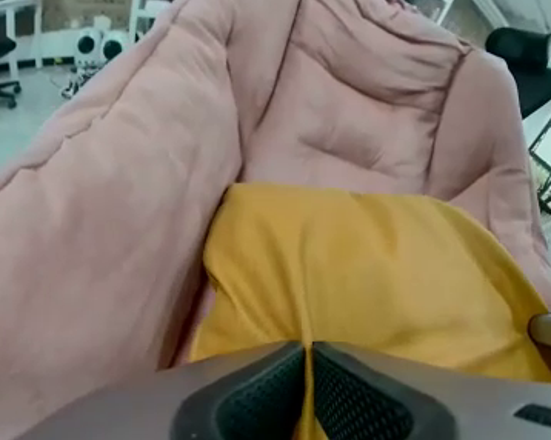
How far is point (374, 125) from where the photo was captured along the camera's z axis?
38.9cm

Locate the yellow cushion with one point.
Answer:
(379, 285)

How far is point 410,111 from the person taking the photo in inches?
15.69

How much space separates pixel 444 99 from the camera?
0.391 metres

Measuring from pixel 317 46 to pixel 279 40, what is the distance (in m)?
0.087

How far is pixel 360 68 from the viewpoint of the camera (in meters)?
0.370

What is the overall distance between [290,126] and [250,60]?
123mm

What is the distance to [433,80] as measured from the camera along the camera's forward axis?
0.375 m

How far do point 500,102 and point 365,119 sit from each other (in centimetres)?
29.1

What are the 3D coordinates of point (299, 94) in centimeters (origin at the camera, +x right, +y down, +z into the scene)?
(3.7, -21.5, 37.0)

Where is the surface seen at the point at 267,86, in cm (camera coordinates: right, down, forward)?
(-1.7, -21.0, 34.2)

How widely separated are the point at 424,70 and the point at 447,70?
70mm

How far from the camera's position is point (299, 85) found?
368 mm

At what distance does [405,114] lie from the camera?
398 millimetres

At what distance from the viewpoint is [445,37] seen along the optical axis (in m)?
0.347
